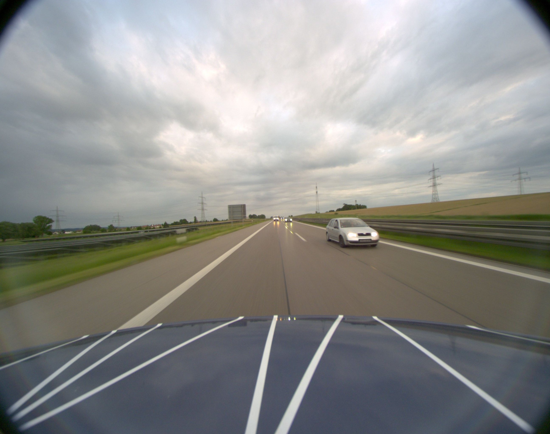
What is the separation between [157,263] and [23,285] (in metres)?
3.31

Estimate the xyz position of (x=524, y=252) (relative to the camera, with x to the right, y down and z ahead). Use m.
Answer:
(7.44, 0.99, 5.79)

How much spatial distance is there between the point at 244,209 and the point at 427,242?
36.7 meters

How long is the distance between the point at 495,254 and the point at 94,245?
7792cm

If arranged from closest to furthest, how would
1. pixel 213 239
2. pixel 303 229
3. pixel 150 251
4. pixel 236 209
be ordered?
pixel 150 251, pixel 213 239, pixel 303 229, pixel 236 209

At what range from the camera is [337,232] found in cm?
1194

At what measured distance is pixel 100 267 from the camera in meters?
7.75

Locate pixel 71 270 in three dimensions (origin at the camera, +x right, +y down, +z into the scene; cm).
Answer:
(-730, 183, 690)

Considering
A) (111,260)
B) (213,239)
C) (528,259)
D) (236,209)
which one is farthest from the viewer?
(236,209)

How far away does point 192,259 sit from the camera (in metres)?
8.19

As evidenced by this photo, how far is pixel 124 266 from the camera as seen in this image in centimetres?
708

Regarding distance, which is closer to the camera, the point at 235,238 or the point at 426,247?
the point at 426,247

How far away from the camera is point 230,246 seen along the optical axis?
1152 cm

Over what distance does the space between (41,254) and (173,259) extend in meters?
67.0

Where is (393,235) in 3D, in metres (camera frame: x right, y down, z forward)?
(7.99, 1.09, 13.18)

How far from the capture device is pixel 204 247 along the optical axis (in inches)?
457

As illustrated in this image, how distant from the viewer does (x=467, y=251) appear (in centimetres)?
709

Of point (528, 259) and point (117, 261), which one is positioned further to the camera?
point (117, 261)

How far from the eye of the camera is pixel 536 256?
236 inches

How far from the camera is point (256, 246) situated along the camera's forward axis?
37.0ft

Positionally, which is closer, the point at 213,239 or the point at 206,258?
the point at 206,258

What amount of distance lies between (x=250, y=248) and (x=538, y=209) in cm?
6534

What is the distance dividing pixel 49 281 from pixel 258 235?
13.3 m
